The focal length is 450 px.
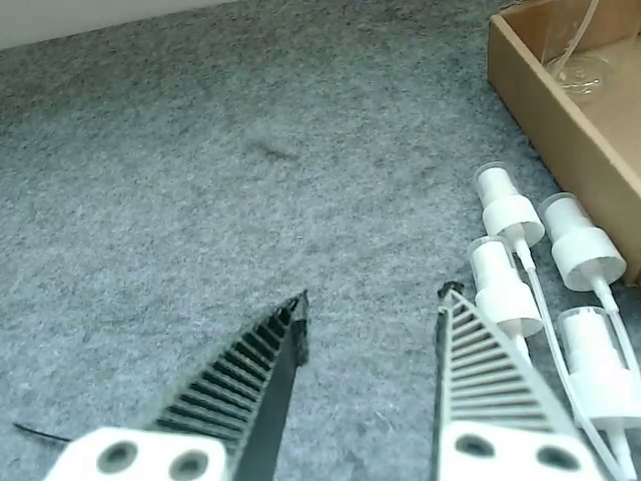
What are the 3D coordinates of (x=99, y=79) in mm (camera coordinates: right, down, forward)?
(-174, -126, 359)

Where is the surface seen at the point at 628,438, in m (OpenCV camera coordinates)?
(0.111, 0.072, 0.161)

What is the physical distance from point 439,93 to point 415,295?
13.6 centimetres

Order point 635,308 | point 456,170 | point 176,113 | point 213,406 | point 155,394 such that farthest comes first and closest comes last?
1. point 176,113
2. point 456,170
3. point 155,394
4. point 635,308
5. point 213,406

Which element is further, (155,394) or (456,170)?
(456,170)

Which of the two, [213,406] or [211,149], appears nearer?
[213,406]

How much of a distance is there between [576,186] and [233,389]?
0.614ft

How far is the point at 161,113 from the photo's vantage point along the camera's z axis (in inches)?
12.63

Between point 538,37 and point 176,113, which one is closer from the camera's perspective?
point 538,37

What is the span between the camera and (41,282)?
257 mm

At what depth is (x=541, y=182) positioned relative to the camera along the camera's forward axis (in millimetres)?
228

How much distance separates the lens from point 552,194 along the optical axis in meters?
0.223

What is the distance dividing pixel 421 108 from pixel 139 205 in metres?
0.180

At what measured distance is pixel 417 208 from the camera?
23.4 cm

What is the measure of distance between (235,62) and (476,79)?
0.563 ft

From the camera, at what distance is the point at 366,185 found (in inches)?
9.80

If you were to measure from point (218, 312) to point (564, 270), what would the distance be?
0.517 ft

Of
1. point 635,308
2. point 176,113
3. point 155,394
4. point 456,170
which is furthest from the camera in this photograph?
point 176,113

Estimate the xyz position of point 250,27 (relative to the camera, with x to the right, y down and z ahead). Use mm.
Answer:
(-54, -166, 358)

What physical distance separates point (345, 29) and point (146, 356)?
0.851 ft

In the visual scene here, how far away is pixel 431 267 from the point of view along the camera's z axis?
0.215 meters

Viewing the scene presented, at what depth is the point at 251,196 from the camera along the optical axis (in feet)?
0.857

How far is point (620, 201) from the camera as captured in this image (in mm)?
183
